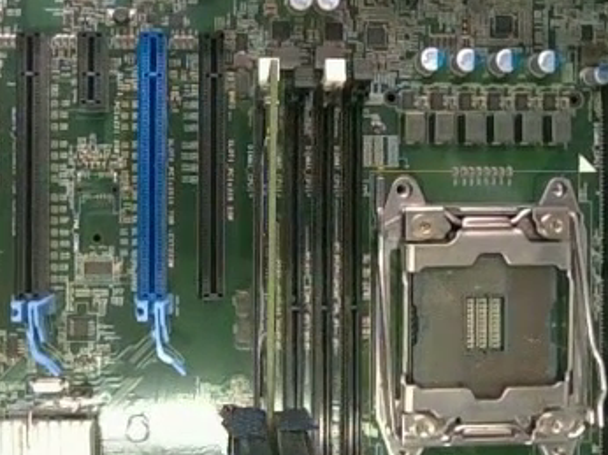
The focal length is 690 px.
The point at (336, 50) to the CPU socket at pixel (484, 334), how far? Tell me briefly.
roughly 11.3 cm
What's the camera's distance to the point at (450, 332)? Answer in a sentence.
The point at (450, 332) sits about 25.3 cm away.
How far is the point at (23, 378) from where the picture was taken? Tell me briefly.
Depth: 23.6 cm.
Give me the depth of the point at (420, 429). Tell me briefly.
25.3 cm or so.
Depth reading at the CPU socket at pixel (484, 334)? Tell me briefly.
About 25.5 cm.
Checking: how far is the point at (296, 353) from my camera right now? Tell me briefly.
About 24.7 cm from the camera.
